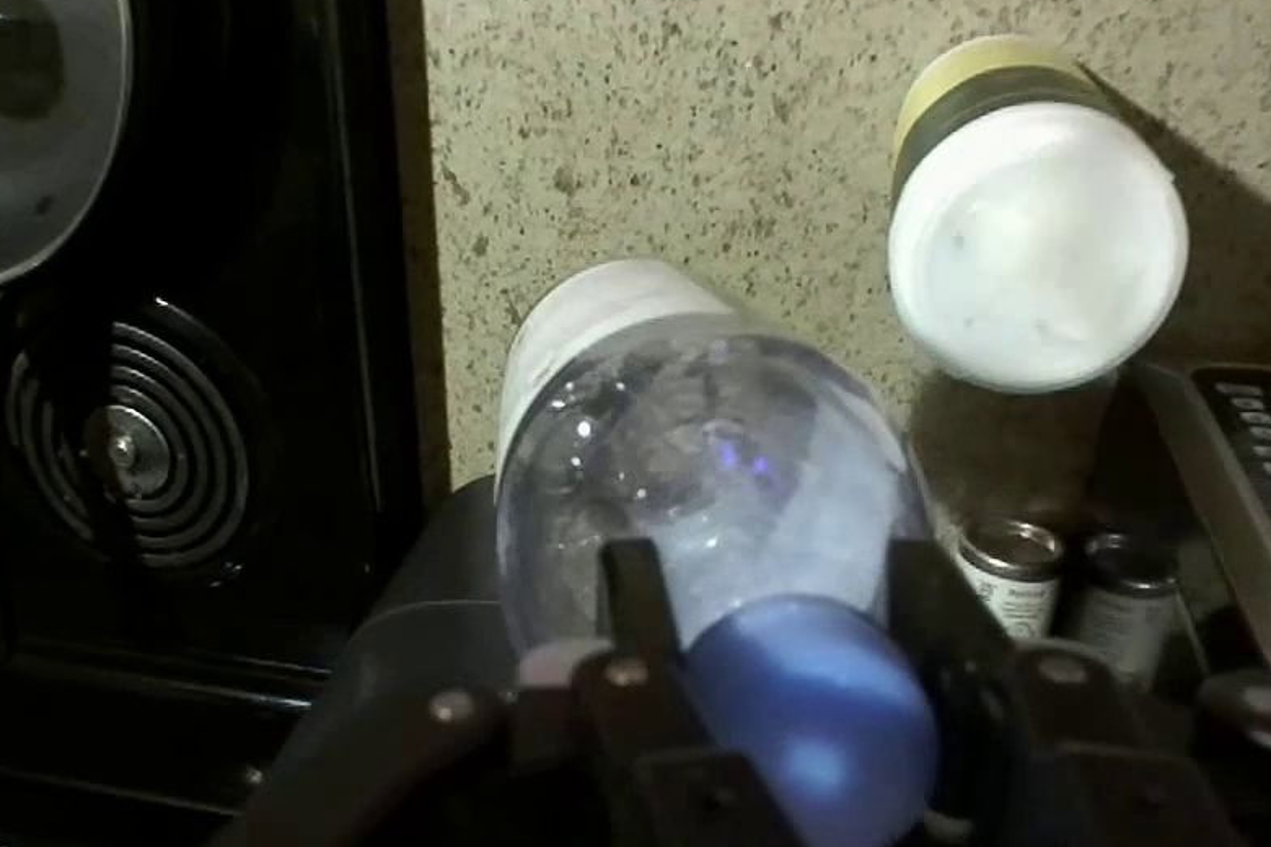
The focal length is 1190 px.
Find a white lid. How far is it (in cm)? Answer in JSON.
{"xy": [1040, 227], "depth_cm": 35.0}
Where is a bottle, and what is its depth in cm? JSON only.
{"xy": [699, 438], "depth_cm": 19.2}
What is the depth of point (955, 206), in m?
0.35
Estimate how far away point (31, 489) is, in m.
0.68
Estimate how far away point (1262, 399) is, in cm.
48.0
